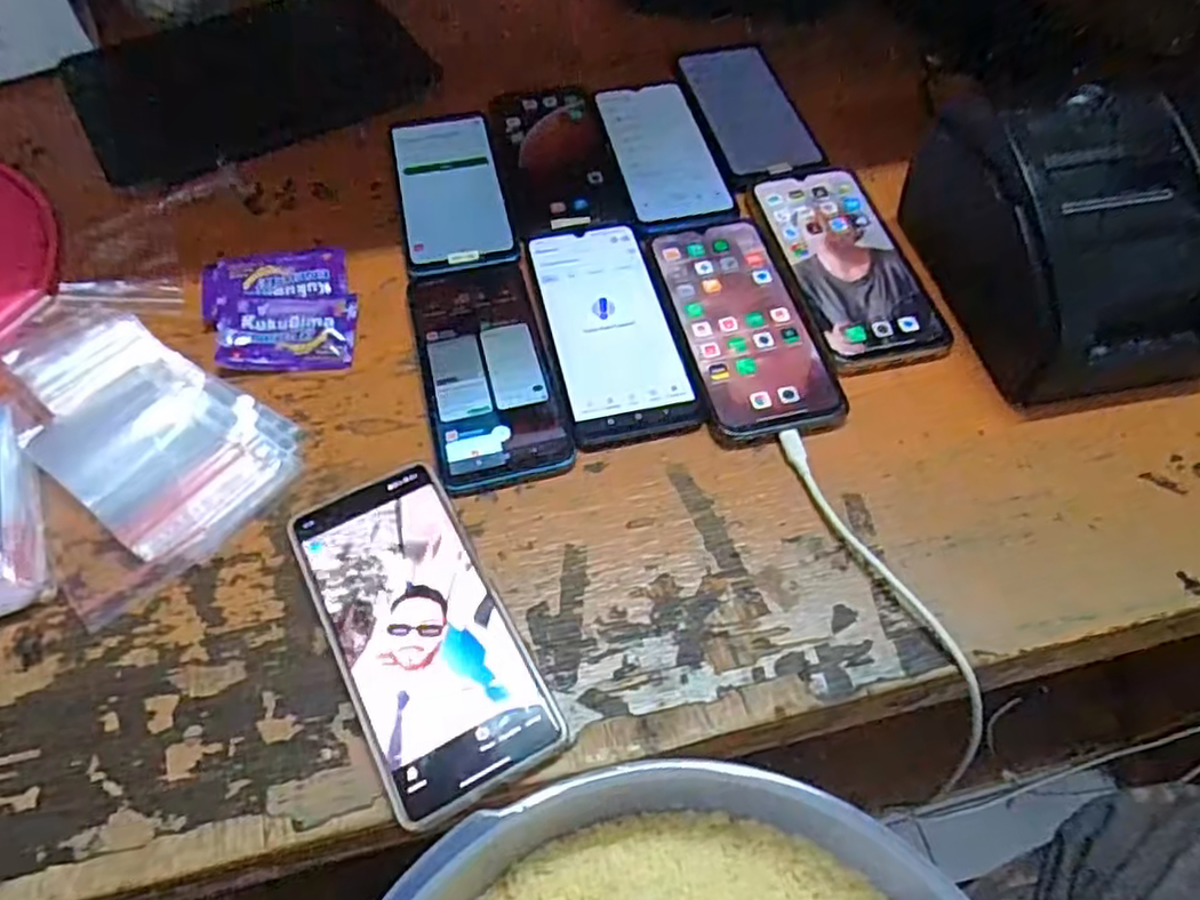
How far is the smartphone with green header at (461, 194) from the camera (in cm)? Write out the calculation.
Endpoints: (439, 118), (464, 267)
True size ≈ 10.6 cm
Size in the image = √((464 - 439)² + (267 - 118)²) = 151 px
Focal length ≈ 770 px
Depth = focal length · true size / size in the image = 770 · 10.6 / 151 = 54.1 cm
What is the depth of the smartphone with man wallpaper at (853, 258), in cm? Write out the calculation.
Endpoints: (804, 173), (901, 364)
True size ≈ 13.9 cm
Size in the image = √((901 - 804)² + (364 - 173)²) = 214 px
Depth = focal length · true size / size in the image = 770 · 13.9 / 214 = 50.0 cm
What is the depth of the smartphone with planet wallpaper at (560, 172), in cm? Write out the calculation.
Endpoints: (542, 89), (577, 228)
True size ≈ 10.4 cm
Size in the image = √((577 - 542)² + (228 - 89)²) = 143 px
Depth = focal length · true size / size in the image = 770 · 10.4 / 143 = 56.0 cm
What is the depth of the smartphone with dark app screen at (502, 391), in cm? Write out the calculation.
Endpoints: (464, 269), (514, 484)
True size ≈ 13.1 cm
Size in the image = √((514 - 464)² + (484 - 269)²) = 221 px
Depth = focal length · true size / size in the image = 770 · 13.1 / 221 = 45.6 cm
